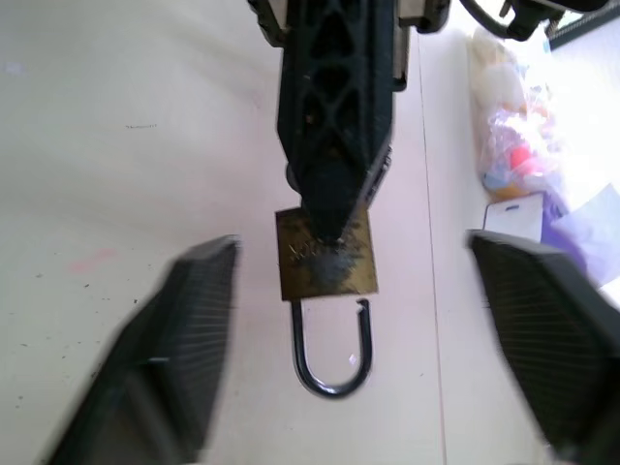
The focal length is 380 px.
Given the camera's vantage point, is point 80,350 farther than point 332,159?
Yes

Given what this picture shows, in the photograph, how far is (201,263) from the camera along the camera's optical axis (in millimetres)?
82

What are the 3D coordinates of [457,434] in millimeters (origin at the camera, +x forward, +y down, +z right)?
(307, 164, 122)

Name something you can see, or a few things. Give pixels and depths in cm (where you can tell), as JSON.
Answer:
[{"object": "brass padlock", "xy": [326, 254], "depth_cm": 10.0}, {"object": "silvery shackle", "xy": [332, 351]}]

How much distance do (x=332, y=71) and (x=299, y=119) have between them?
1.4cm

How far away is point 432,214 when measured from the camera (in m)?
0.368

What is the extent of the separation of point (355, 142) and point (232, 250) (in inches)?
1.70

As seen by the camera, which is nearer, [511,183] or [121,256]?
[121,256]

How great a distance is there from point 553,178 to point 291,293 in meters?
0.374

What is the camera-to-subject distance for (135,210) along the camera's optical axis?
16.7 centimetres

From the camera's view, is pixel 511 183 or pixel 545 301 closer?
pixel 545 301

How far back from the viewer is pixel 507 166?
399 millimetres

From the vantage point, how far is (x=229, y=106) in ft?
0.710

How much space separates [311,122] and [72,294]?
4.43 inches

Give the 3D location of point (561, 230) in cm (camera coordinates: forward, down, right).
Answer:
(34.8, -0.1, 23.3)

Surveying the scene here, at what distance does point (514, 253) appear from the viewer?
0.259 feet

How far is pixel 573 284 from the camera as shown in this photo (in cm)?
6.6

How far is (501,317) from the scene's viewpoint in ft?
0.277
